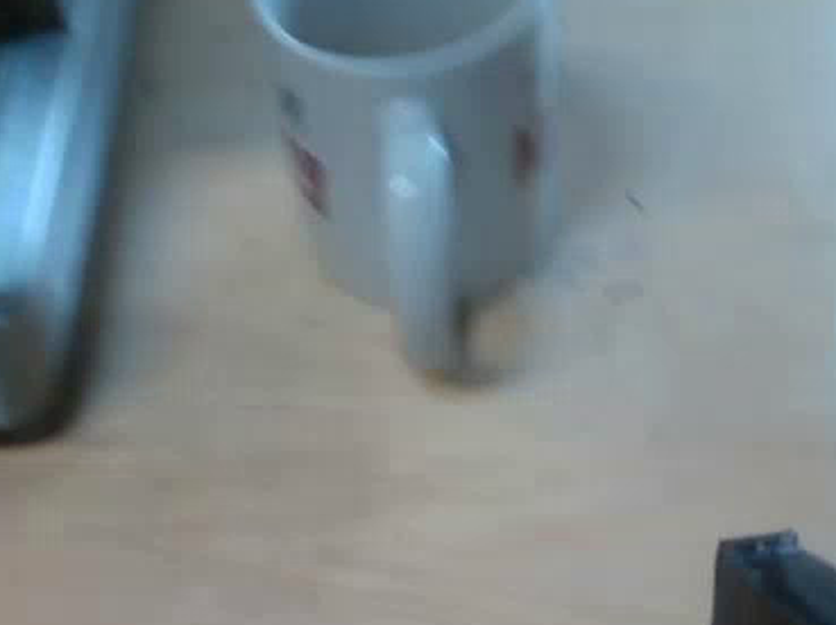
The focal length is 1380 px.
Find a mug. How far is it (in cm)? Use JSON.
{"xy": [415, 105], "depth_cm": 36.1}
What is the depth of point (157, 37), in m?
0.536
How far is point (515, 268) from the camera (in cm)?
42.7
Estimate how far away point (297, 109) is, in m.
0.384
